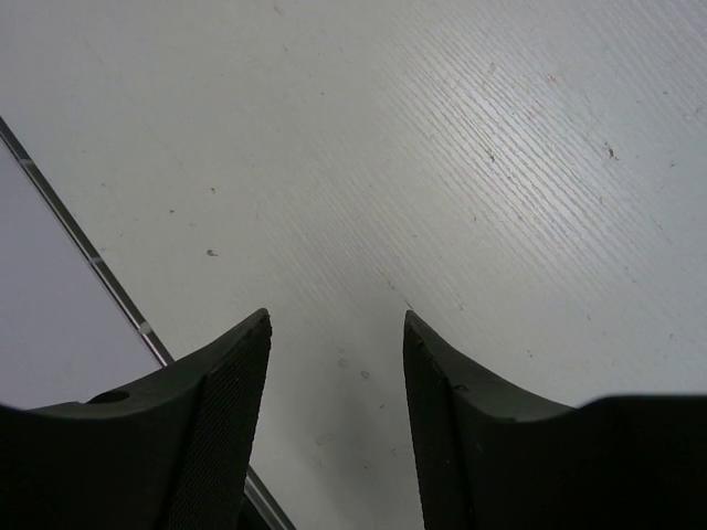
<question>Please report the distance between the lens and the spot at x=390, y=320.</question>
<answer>Roughly 0.265 m.</answer>
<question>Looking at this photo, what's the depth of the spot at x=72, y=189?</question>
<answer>The depth is 0.316 m.</answer>
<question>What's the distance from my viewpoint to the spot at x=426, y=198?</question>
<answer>The spot at x=426, y=198 sits about 0.255 m away.</answer>
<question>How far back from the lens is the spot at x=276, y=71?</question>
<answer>Looks like 0.272 m.</answer>
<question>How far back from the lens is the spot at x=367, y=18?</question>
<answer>0.257 m.</answer>
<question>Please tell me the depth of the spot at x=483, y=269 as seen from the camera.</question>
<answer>The camera is 0.250 m from the spot at x=483, y=269.</answer>
